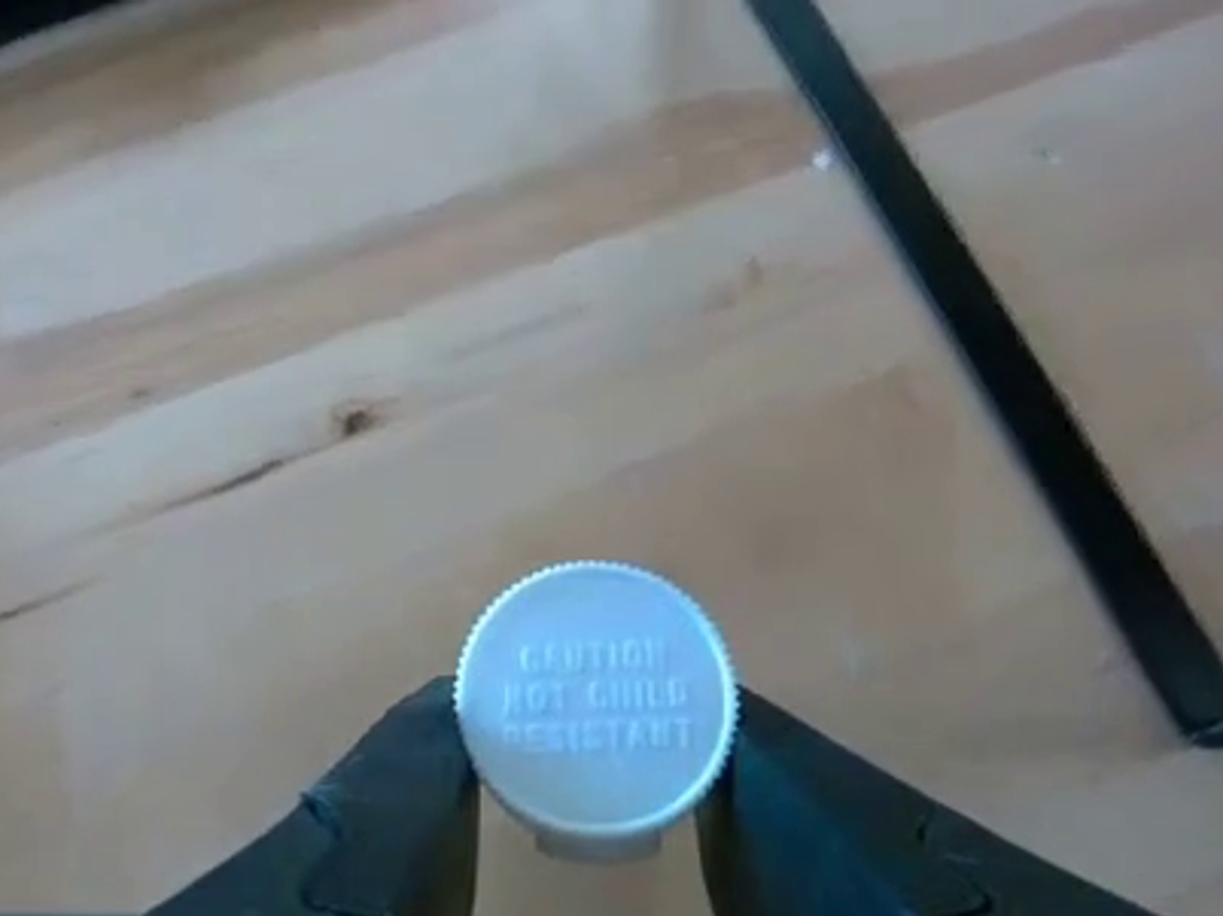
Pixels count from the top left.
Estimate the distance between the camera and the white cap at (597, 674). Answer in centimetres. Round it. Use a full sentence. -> Along the camera's viewing axis, the white cap at (597, 674) is 9 cm out.
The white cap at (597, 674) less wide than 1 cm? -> No.
